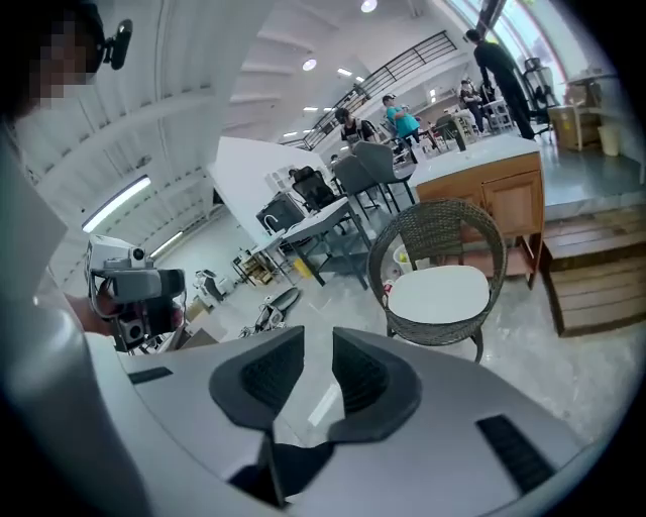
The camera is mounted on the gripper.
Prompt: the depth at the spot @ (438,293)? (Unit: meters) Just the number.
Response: 0.51

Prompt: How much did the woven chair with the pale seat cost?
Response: The photo can't show what the chair cost, so I can't tell.

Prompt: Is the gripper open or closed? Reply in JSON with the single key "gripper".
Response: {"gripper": "open"}

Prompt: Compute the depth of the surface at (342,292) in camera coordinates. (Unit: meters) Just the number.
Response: 1.57

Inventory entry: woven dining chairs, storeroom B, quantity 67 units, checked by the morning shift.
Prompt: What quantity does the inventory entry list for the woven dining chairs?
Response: 67 units

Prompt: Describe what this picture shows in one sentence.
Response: A wide-angle view past a gripper's dark jaws shows a bright, high-ceilinged indoor space with a woven chair, a wooden cabinet, tables, tall chairs and several people in the background.

